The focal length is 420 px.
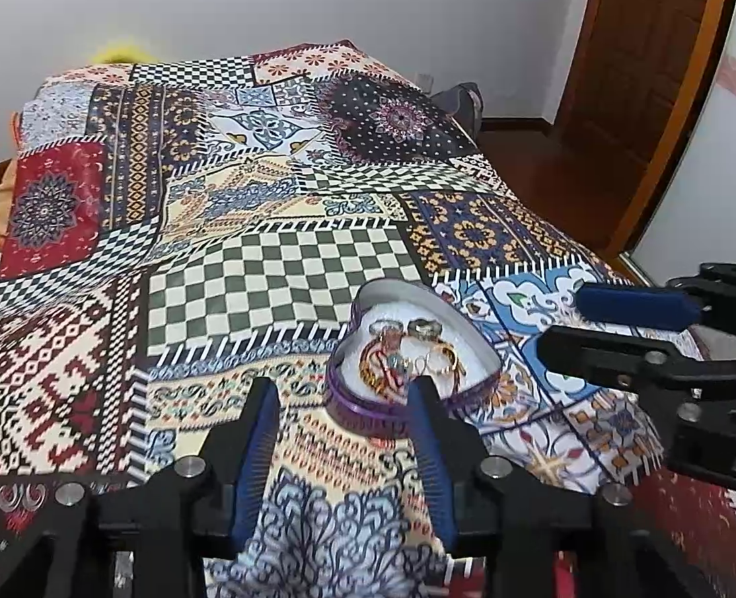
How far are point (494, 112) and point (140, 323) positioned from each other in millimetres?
2067

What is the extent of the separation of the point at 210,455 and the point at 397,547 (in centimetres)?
13.4

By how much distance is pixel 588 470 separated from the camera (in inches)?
8.04

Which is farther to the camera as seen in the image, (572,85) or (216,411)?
(572,85)

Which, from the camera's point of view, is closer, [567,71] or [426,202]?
[426,202]

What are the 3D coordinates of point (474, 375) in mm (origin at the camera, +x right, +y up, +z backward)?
(63, -45, -234)

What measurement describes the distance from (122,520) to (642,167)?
2060 millimetres

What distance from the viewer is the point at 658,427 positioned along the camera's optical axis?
0.084m

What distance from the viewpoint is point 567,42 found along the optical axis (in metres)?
1.656

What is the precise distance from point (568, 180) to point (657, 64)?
2.456ft

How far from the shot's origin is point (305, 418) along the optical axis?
22.1 centimetres

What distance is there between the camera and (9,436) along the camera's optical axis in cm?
16.7

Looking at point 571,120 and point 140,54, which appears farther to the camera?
point 571,120

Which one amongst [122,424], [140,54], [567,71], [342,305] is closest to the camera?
[122,424]

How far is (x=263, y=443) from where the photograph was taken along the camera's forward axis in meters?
0.096

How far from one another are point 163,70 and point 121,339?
0.643m

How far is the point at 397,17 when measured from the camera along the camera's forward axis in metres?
1.329

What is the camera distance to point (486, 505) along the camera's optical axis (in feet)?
0.238

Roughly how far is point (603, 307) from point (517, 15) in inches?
77.08

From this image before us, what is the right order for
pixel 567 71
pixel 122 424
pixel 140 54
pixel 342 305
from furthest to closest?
pixel 567 71, pixel 140 54, pixel 342 305, pixel 122 424

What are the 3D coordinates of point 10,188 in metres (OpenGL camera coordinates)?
(-0.538, 0.163, -0.432)

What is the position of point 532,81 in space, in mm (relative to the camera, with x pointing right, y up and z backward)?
(871, 1117, -1811)

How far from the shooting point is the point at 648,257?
111.6 cm
